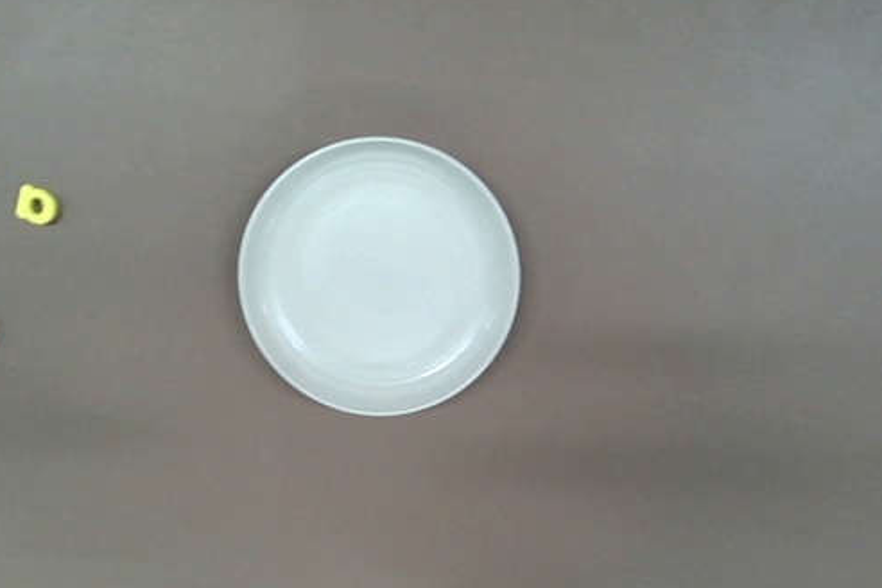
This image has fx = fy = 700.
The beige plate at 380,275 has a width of 20.0 centimetres.
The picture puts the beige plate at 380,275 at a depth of 51.1 centimetres.
